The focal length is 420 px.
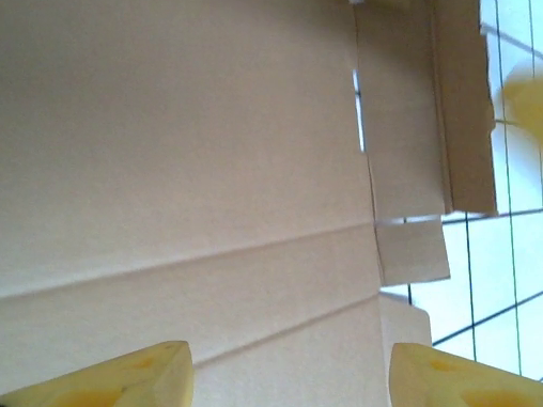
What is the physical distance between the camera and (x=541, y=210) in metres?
0.51

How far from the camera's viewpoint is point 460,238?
0.38 m

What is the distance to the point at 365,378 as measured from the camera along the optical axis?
0.29m

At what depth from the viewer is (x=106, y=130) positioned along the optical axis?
19.1cm

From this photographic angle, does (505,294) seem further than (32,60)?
Yes

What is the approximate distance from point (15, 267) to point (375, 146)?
0.24 meters

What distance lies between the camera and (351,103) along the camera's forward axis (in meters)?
0.30

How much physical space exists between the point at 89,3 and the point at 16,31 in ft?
0.11

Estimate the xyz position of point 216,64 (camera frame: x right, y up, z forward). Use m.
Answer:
(-0.030, 0.075, 0.229)

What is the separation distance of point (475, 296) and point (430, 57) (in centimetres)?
23.2

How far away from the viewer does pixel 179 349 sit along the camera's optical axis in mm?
85

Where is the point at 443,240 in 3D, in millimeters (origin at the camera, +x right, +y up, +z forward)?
(147, -32, 356)

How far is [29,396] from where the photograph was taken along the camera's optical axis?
0.223ft

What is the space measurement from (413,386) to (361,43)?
0.903 ft

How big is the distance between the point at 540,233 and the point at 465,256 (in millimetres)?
193

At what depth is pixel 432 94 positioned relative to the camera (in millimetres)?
297

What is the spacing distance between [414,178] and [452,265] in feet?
0.37

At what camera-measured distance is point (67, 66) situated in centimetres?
18.3

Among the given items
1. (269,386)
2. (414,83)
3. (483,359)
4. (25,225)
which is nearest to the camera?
(25,225)

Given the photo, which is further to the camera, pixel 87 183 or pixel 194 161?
pixel 194 161

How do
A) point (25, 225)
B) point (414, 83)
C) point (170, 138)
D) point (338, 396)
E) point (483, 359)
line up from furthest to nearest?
point (483, 359) → point (414, 83) → point (338, 396) → point (170, 138) → point (25, 225)

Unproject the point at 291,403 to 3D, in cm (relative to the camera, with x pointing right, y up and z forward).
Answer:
(1.2, -11.9, 24.8)

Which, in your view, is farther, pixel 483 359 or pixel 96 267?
pixel 483 359
